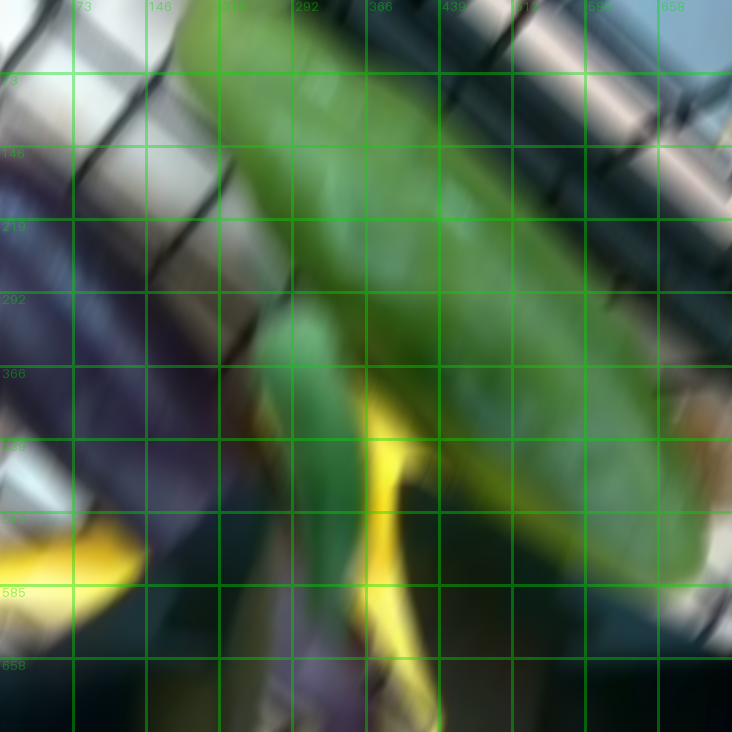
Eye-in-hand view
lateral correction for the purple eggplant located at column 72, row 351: Left.
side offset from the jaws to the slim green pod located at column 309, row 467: Left by 0.6 cm.
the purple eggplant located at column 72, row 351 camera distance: 14.3 cm.
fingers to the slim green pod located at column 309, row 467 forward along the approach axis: 3.1 cm.
